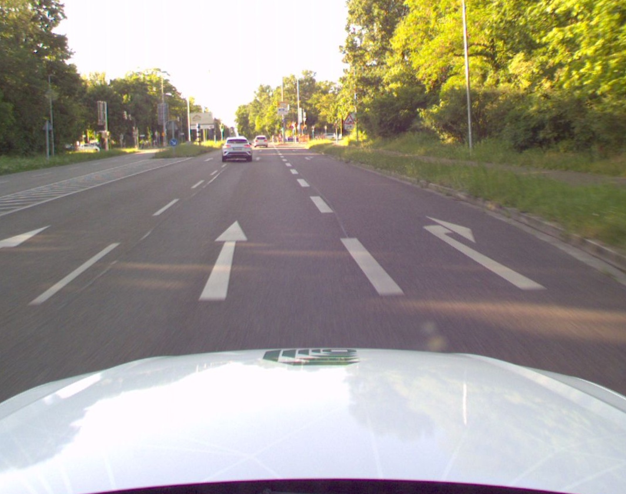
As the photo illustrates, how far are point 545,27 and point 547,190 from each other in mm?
10195

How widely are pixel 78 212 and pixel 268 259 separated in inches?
266

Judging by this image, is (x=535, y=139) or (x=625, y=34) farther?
(x=535, y=139)

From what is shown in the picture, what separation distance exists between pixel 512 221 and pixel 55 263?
7428mm

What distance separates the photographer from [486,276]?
6.40 metres

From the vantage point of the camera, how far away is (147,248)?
8159 millimetres

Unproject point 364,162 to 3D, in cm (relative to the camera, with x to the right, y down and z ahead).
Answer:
(259, -425, 2824)

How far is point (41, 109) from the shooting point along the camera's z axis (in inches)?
1914

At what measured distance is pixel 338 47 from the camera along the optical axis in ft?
194

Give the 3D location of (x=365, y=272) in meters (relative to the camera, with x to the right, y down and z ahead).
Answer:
(0.58, 0.25, 6.52)

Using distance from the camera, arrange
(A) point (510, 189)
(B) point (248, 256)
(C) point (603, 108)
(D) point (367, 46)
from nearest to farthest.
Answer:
1. (B) point (248, 256)
2. (A) point (510, 189)
3. (C) point (603, 108)
4. (D) point (367, 46)

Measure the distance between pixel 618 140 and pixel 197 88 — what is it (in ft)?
211

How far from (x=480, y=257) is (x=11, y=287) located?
17.6 ft

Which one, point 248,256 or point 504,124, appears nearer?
point 248,256

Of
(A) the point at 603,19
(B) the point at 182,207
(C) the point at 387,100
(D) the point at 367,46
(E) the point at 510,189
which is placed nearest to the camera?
(E) the point at 510,189

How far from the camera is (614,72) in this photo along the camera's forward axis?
14156 mm

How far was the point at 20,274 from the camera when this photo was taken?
673cm

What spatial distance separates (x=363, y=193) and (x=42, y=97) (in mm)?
44420

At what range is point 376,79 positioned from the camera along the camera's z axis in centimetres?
5723

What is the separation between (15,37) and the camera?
47.0m

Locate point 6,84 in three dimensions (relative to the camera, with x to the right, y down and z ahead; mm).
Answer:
(-26925, -14017, 47858)

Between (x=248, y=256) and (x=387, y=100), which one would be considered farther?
(x=387, y=100)

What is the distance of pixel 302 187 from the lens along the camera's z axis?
17.4 m
